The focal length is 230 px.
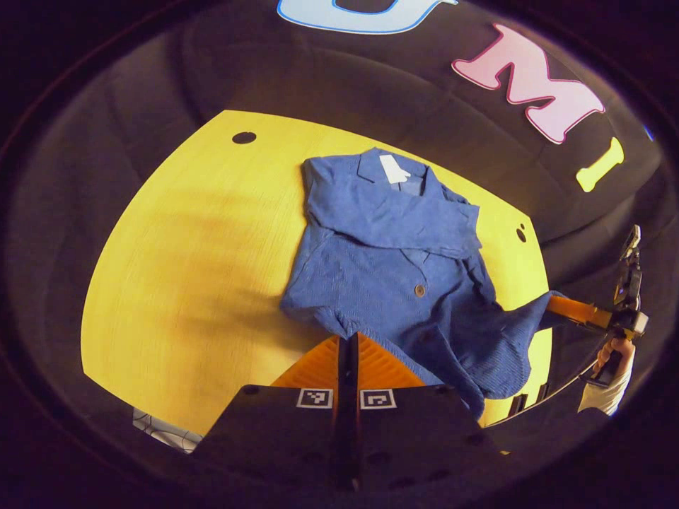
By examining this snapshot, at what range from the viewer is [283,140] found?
449mm

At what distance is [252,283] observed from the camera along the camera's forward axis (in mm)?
310

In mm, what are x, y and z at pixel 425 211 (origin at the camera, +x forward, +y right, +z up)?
(425, 172, 99)

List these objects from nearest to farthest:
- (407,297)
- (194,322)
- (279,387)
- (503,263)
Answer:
1. (279,387)
2. (194,322)
3. (407,297)
4. (503,263)

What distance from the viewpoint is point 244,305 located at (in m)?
0.292

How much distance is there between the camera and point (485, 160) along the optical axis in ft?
1.502

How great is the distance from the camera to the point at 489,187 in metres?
0.555

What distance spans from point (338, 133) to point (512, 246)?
57.8 cm

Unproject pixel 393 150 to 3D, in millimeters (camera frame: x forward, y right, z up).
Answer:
(510, 134, 301)

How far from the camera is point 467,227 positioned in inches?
17.25

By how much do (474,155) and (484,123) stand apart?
12.0 cm

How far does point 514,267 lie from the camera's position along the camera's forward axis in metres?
0.463

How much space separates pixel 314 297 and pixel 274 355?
0.111 meters

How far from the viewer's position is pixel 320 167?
392 mm

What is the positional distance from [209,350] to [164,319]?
90mm

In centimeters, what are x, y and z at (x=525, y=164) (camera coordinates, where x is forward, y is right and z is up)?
(41.4, 50.4, 29.0)

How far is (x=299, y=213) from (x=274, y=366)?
277 millimetres

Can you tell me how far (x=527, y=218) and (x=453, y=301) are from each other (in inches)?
22.41

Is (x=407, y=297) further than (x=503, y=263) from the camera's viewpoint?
No

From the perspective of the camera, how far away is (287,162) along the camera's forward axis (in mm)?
429

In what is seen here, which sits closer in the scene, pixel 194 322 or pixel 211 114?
pixel 194 322

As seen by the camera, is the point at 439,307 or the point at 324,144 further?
the point at 324,144

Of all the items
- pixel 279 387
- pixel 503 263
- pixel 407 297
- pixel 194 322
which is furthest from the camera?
pixel 503 263
